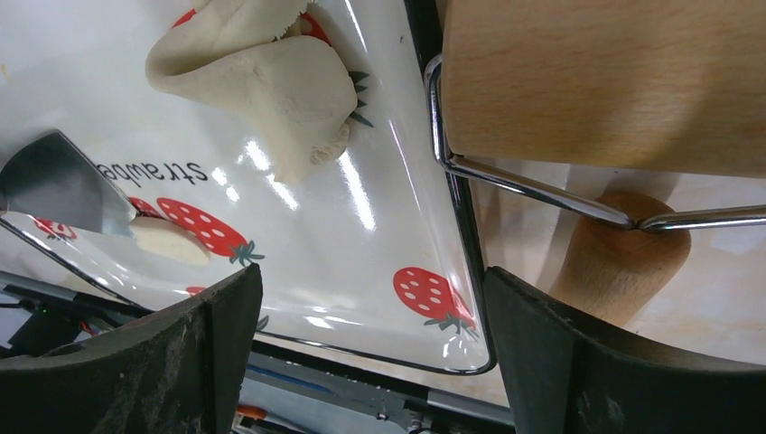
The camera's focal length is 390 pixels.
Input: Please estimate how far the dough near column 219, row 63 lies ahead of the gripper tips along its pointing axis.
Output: Around 0.015 metres
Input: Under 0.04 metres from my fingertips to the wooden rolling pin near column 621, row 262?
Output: No
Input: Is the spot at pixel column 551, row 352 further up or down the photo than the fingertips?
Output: Down
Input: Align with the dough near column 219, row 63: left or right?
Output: Left
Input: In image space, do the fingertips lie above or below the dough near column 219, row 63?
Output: Below
